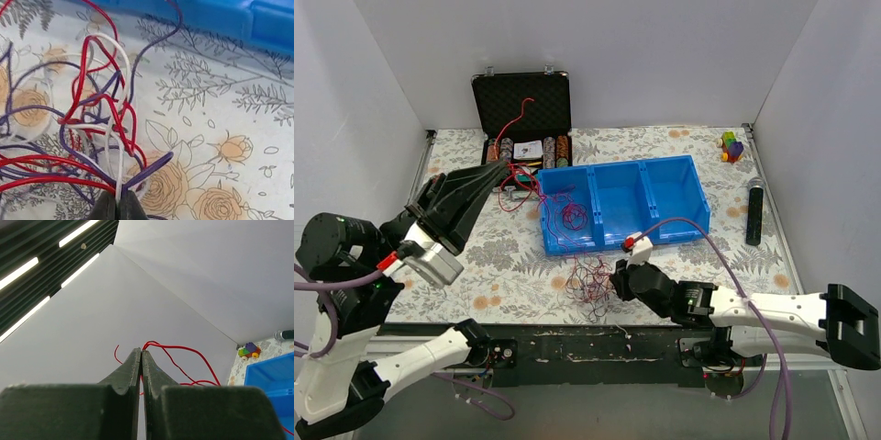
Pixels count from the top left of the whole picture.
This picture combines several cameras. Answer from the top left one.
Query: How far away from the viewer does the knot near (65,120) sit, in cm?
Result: 22.8 cm
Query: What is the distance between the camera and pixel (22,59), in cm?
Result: 25.8 cm
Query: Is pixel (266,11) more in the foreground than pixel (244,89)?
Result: yep
